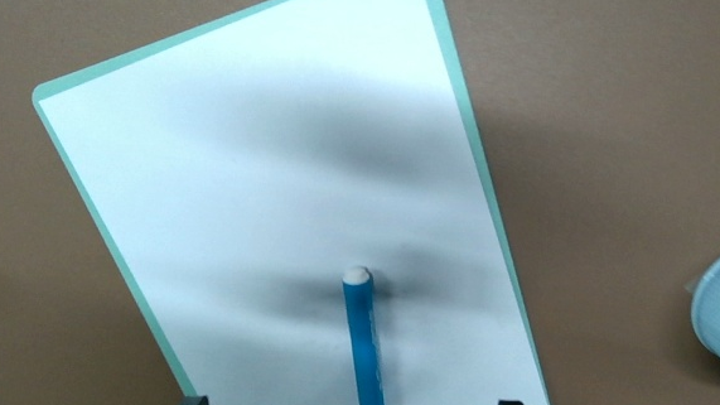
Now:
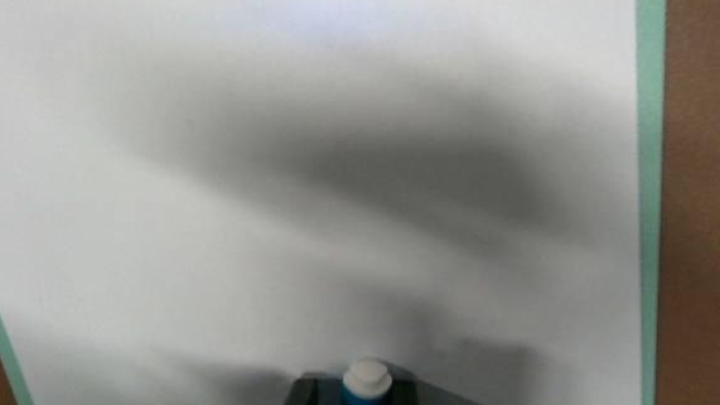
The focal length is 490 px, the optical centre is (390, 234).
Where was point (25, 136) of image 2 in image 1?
[148, 178]
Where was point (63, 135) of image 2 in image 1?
[169, 174]
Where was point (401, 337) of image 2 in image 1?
[369, 251]
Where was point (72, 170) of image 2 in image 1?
[176, 192]
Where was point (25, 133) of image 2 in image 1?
[148, 176]
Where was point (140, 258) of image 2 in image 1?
[220, 234]
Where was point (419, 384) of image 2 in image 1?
[384, 275]
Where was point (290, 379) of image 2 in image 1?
[313, 288]
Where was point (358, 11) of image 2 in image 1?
[316, 86]
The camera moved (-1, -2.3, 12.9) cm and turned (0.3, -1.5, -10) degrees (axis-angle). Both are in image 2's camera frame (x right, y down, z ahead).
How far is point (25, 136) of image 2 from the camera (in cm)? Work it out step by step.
Match in image 1: (148, 178)
Lens distortion: small
Corrected for the turn = (148, 178) rotated by (-0.3, 1.5, 10) degrees = (177, 142)
Disparity in x = 177 - 25 = 152 px
Pixels from centre = 177 - 390 = -213 px
Depth = (focal length * move right - pixels from centre * move ahead) / disparity = (490 * (-1) - (-213) * 12.9) / 152 = (-490 - (-2747.7)) / 152 = 2257.7 / 152 = 14.9 cm
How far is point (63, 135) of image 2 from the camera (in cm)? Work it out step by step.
Match in image 1: (169, 174)
Lens distortion: small
Corrected for the turn = (169, 174) rotated by (-0.3, 1.5, 10) degrees = (198, 141)
Disparity in x = 198 - 63 = 135 px
Pixels from centre = 198 - 390 = -192 px
Depth = (focal length * move right - pixels from centre * move ahead) / disparity = (490 * (-1) - (-192) * 12.9) / 135 = (-490 - (-2476.8)) / 135 = 1986.8 / 135 = 14.7 cm
